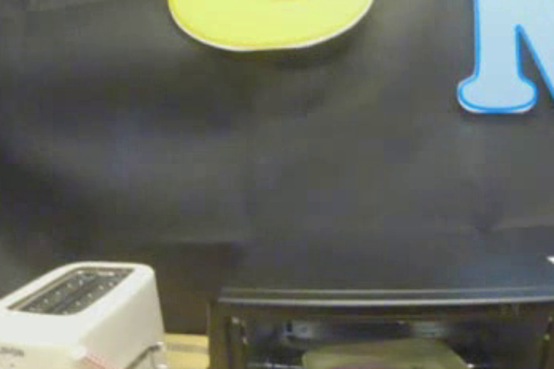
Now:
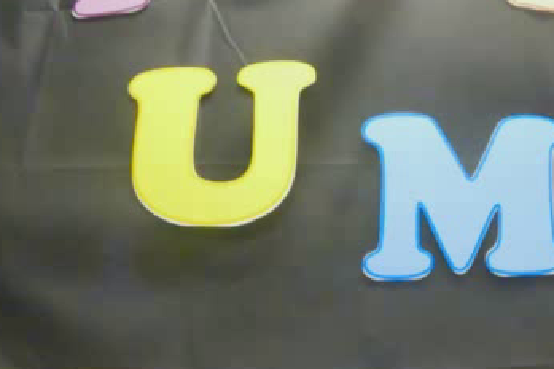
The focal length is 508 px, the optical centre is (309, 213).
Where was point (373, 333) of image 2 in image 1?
[473, 178]
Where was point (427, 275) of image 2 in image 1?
[531, 109]
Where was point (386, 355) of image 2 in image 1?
[490, 205]
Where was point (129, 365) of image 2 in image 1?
[175, 237]
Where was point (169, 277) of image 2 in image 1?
[222, 122]
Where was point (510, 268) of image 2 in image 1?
out of view
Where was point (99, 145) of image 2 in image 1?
out of view
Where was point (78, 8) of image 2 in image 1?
out of view
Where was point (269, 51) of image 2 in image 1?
out of view
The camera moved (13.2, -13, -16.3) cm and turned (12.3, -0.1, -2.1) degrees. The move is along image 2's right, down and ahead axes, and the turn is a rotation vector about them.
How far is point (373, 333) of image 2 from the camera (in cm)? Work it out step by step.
In image 1: (473, 178)
Lens distortion: too large to triangulate
Depth by eye: about 85.8 cm
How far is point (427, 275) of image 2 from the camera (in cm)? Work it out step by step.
In image 1: (531, 109)
Lens distortion: too large to triangulate
Depth by eye: about 86.5 cm
